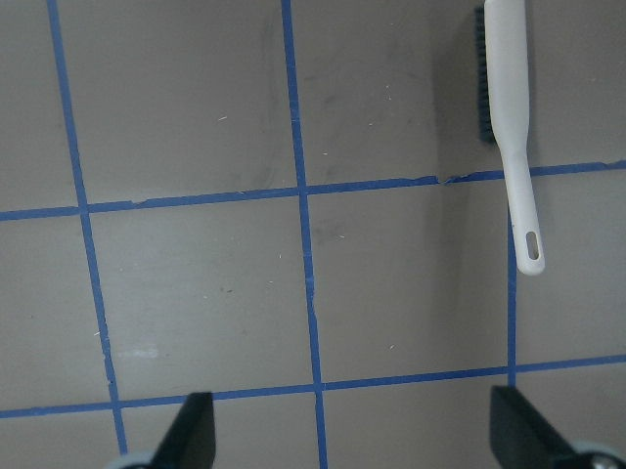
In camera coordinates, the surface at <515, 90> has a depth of 448 mm.
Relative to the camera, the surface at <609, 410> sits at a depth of 569 mm.
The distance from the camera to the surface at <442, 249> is 525 mm.
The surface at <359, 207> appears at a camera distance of 513 mm.
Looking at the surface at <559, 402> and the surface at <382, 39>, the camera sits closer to the surface at <382, 39>.
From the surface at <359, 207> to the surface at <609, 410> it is 413 mm.
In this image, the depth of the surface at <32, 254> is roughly 510 mm.
